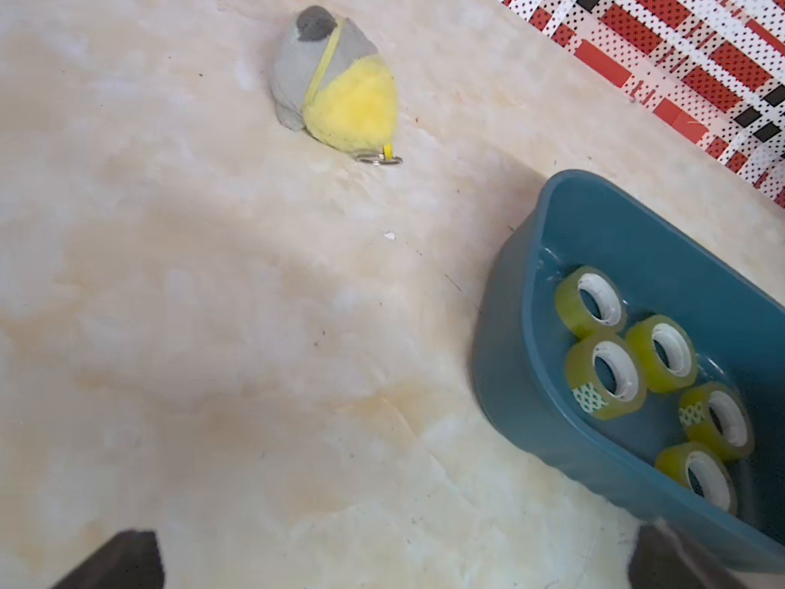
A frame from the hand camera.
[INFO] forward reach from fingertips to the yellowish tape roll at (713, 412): 21.9 centimeters.
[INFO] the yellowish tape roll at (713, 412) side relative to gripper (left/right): Right.
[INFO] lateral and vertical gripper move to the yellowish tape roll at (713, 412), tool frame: Right 22.8 centimeters, then down 16.4 centimeters.
